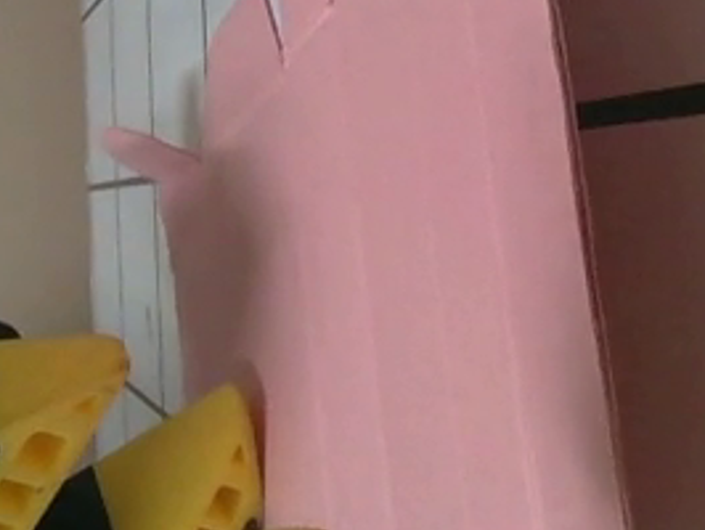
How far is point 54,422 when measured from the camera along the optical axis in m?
0.271

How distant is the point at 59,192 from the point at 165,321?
286mm

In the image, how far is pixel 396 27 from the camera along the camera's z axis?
0.200 meters

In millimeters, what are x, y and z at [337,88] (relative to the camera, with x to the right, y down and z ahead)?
(-3, -40, 237)

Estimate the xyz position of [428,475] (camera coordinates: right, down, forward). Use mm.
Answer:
(15, 40, 202)

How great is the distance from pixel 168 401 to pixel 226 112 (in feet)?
0.549

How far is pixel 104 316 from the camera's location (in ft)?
2.044

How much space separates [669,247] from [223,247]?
22.8 centimetres

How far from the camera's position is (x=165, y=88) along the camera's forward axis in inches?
17.14

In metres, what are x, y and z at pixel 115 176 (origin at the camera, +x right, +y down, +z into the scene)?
(-0.120, -0.047, 0.569)

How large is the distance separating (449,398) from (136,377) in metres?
0.370

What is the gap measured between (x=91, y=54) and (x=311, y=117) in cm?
40.3

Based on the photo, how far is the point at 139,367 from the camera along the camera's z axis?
1.729ft

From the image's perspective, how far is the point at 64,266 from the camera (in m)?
0.716

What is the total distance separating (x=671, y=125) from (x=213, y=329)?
24.6 centimetres

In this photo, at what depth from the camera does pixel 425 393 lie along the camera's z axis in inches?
7.89

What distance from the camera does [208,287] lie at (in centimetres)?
36.4

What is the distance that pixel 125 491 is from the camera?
1.076 feet
